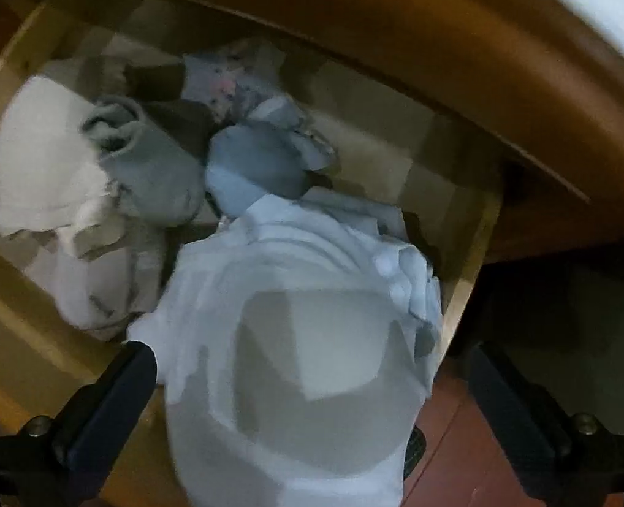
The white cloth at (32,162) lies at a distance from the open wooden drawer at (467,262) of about 10.7 inches.
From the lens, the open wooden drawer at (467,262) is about 8.0 inches away.
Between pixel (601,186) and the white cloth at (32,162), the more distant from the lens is the white cloth at (32,162).
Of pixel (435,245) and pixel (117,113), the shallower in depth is pixel (117,113).
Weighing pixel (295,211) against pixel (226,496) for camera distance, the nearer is pixel (226,496).
